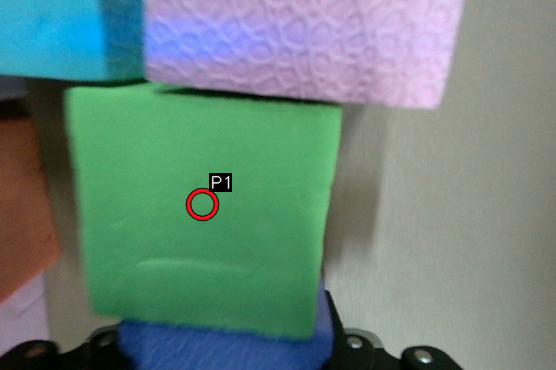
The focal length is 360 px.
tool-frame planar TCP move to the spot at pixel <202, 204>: Left 0.4 centimetres and up 6.4 centimetres.
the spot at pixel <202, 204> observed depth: 8.1 centimetres.
